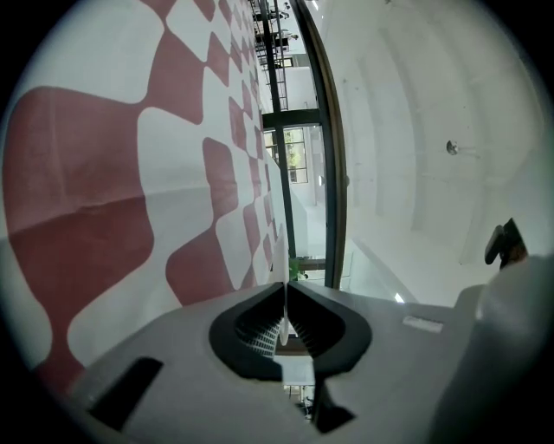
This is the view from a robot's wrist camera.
**Question:** Point [338, 252] or point [194, 274]: which one is nearer the camera?
**Answer:** I'd say point [194, 274].

**Question:** Report the depth value at point [282, 173].
**Answer:** It's roughly 529 mm from the lens.

**Question:** Camera distance of point [289, 125]?
**Answer:** It's about 470 mm away.

**Question:** Quick one: depth of point [250, 237]?
**Answer:** Close to 232 mm.

**Question:** Work out how far point [223, 166] is from the camera's viewpoint.
**Answer:** 152 mm or so.

**Question:** What distance is point [170, 273] from the camera at?
**Answer:** About 69 mm.

**Question:** Tell me how far it is between point [250, 237] and point [338, 252].
**Answer:** 510 mm

